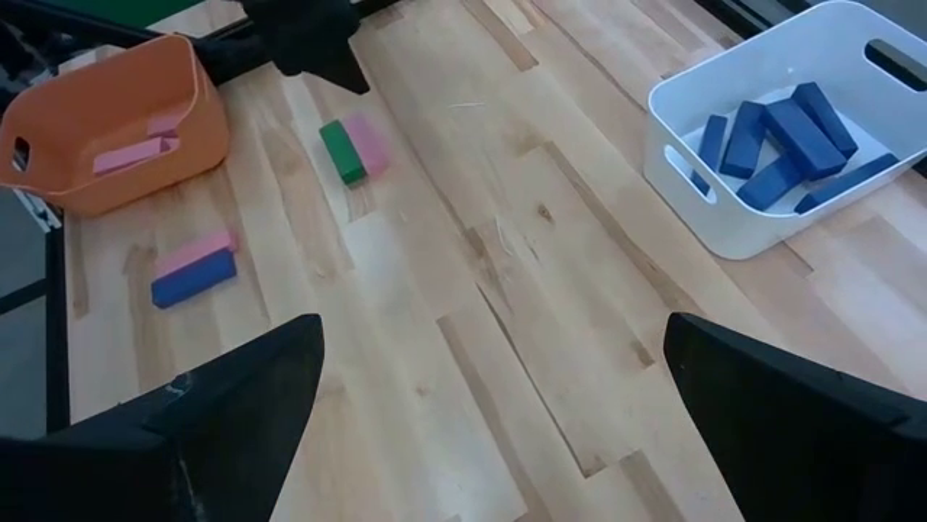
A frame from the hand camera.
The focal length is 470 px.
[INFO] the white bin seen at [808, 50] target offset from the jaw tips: 28.2 centimetres to the right, 8.1 centimetres up, 33.3 centimetres forward
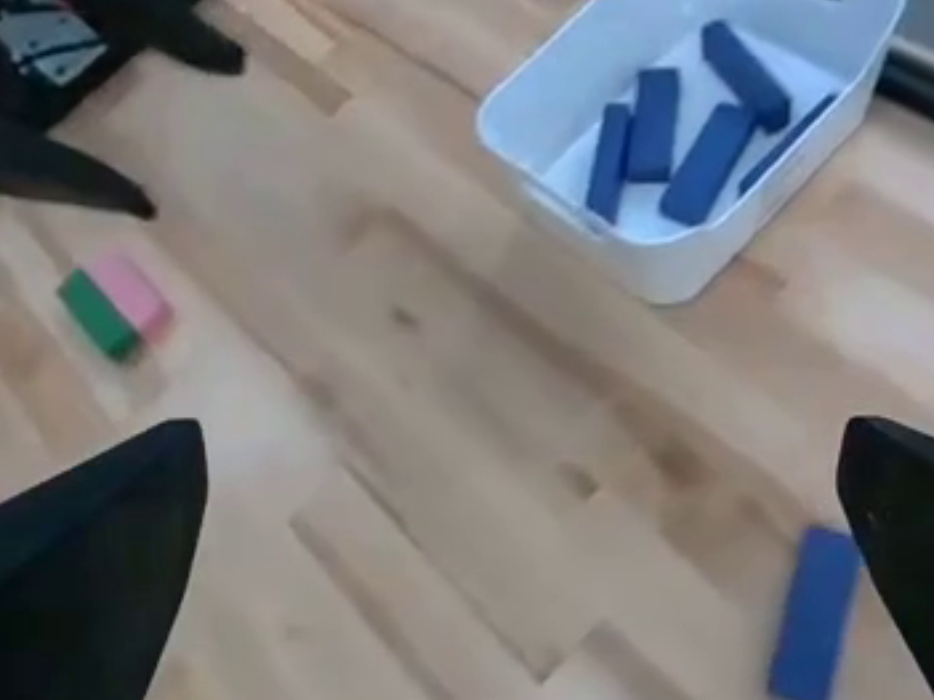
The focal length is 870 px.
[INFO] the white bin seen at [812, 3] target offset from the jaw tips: 18.1 centimetres to the right, 5.0 centimetres up, 40.6 centimetres forward
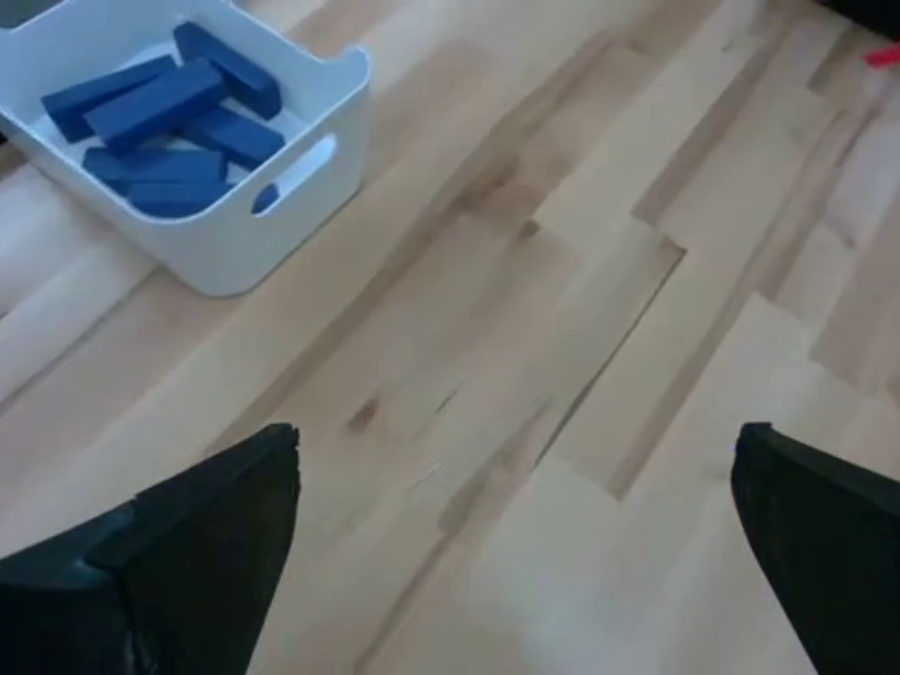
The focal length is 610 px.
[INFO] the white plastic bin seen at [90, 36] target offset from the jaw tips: 23.1 centimetres to the left, 10.5 centimetres up, 29.7 centimetres forward
